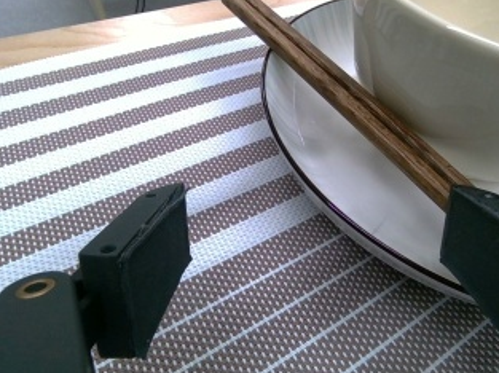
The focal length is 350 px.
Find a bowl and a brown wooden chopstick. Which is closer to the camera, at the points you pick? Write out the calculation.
Bowl: at (493, 67), depth: about 8.2 cm
Brown wooden chopstick: at (385, 129), depth: about 11.2 cm
Compare the depths: 8.2 < 11.2
Closer to the camera: bowl
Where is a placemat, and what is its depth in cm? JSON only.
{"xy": [91, 125], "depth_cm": 15.6}
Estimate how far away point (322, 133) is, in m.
0.152
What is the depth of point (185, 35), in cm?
20.5
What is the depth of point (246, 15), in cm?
14.7
